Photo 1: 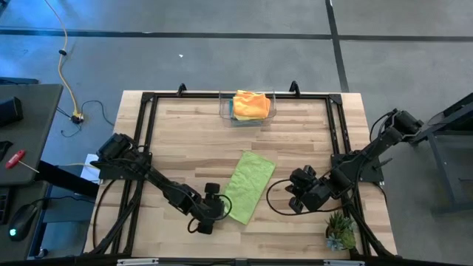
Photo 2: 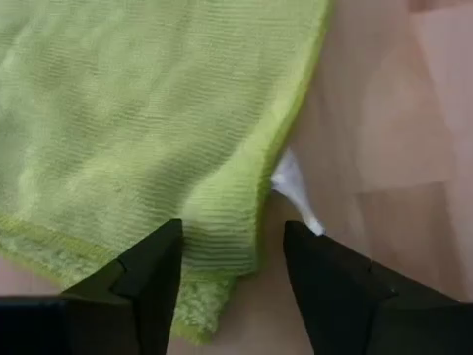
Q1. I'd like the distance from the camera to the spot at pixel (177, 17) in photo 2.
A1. Around 0.14 metres.

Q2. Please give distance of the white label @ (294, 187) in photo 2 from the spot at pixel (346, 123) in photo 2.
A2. Around 0.03 metres.

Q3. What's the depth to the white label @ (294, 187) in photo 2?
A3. Around 0.11 metres.

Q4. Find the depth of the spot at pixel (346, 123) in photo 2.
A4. Around 0.12 metres.

